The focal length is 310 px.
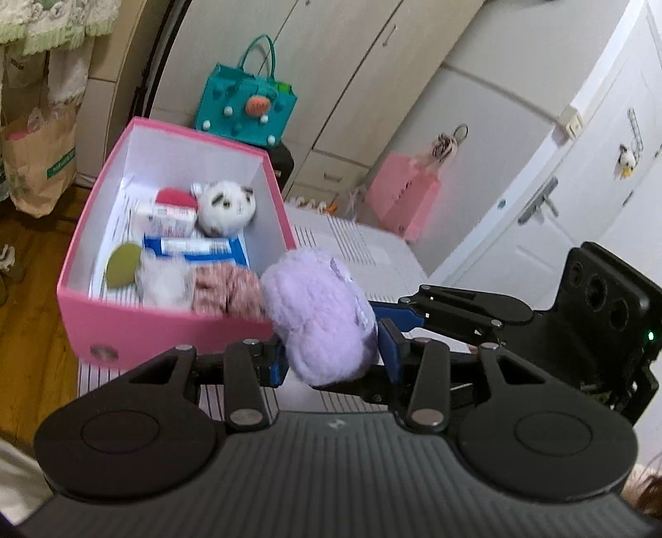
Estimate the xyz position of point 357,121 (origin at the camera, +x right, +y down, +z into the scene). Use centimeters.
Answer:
(10.1, -57.7, 123.9)

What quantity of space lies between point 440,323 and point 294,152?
1189 millimetres

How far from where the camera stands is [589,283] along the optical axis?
13.6cm

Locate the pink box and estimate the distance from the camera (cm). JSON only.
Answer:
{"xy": [174, 327], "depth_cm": 18.7}

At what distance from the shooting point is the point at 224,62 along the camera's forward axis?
0.858m

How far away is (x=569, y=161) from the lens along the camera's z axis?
2.699 feet

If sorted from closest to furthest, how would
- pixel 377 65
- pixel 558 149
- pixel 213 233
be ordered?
pixel 213 233 → pixel 558 149 → pixel 377 65

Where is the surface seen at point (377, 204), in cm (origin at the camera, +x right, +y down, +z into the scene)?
(17.9, -21.2, 126.8)

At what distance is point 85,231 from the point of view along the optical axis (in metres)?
0.196

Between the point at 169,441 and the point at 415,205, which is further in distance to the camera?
the point at 415,205

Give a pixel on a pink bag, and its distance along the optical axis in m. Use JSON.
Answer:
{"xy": [403, 203], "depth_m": 1.154}

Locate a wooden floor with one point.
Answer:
[28,305]

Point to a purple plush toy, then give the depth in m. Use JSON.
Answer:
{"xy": [322, 323], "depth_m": 0.130}

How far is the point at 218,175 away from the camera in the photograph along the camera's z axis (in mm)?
414

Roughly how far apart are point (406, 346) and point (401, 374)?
0.012m

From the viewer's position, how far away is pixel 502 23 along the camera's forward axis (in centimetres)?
88.0

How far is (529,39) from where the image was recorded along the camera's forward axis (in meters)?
0.775

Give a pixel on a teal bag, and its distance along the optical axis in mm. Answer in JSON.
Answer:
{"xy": [244, 110], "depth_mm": 855}

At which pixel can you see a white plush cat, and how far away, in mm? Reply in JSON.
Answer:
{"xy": [228, 205], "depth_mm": 362}

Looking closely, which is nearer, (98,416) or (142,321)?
(98,416)

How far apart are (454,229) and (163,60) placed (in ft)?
3.495

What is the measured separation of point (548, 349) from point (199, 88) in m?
1.149

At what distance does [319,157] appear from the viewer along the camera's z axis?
1315 millimetres
